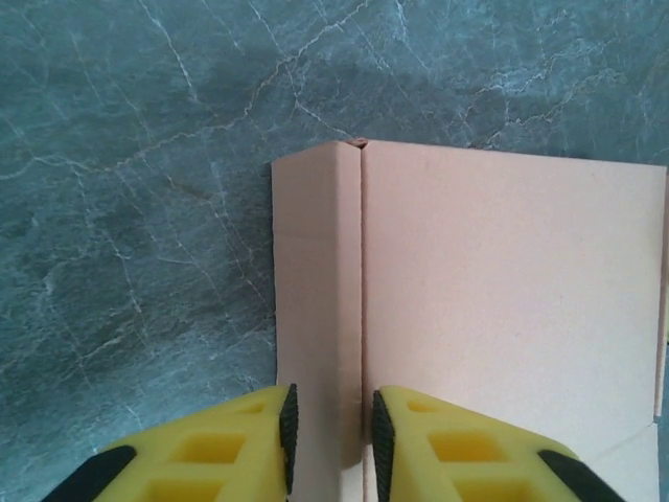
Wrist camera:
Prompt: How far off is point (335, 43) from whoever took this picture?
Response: approx. 5.1 inches

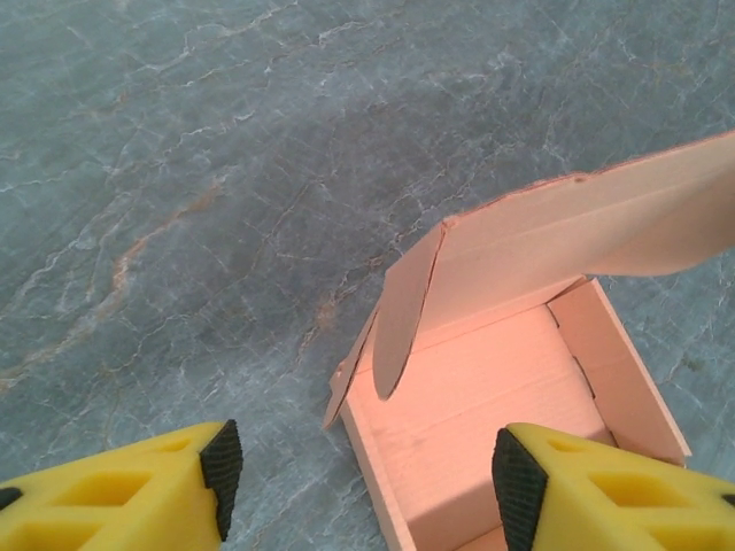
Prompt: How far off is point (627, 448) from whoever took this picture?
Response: approx. 9.8 inches

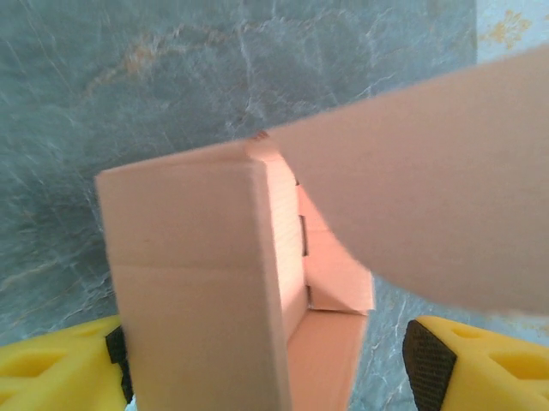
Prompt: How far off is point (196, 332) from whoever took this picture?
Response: approx. 2.8 inches

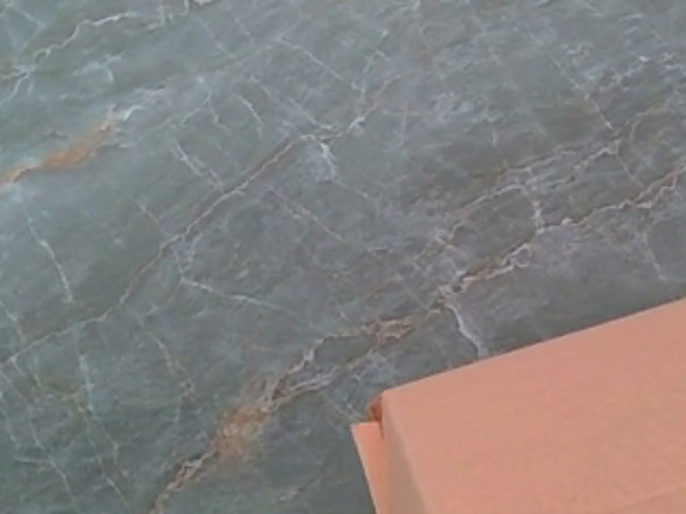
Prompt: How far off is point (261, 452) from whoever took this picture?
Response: approx. 8.3 inches

